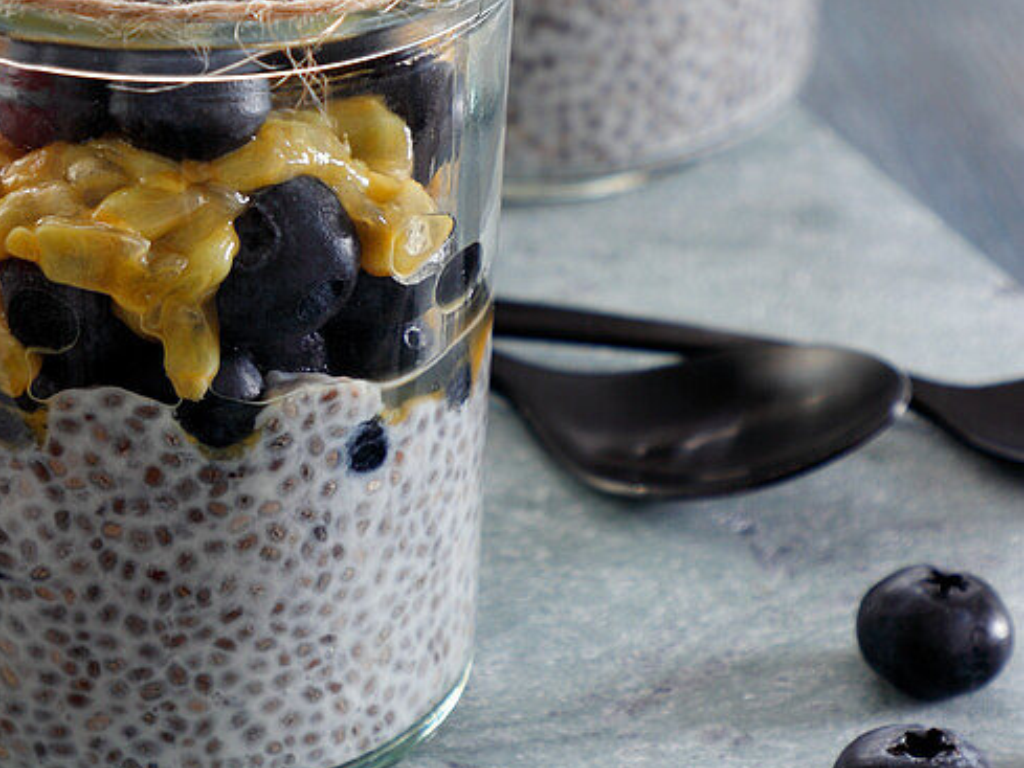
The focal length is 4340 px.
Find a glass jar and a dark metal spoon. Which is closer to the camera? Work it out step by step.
Glass jar: at (158, 216), depth ≈ 39.7 cm
Dark metal spoon: at (704, 417), depth ≈ 49.0 cm
Comparison: 39.7 < 49.0
Answer: glass jar
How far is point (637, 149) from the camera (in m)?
0.551
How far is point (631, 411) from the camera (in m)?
0.492
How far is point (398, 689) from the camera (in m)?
0.435
